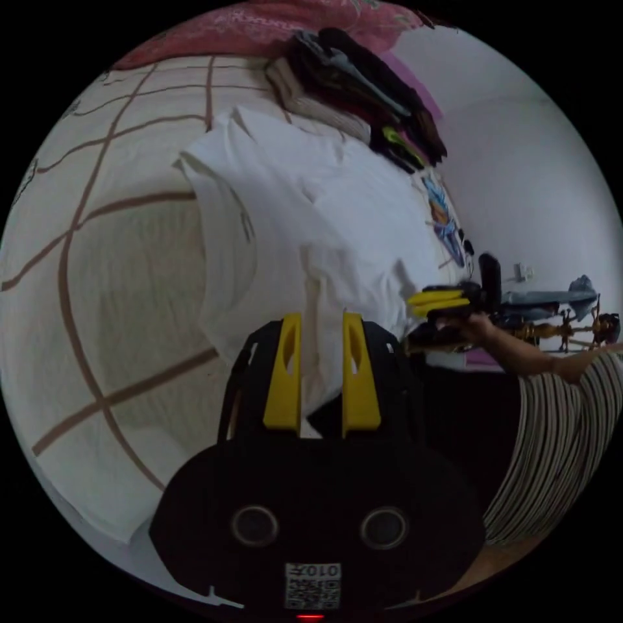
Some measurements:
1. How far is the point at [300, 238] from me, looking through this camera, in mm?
243 millimeters
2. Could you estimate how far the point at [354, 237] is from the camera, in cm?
30.9 centimeters
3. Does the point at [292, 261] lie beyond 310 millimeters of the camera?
no
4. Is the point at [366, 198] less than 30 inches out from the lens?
yes
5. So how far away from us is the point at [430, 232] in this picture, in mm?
628 millimeters
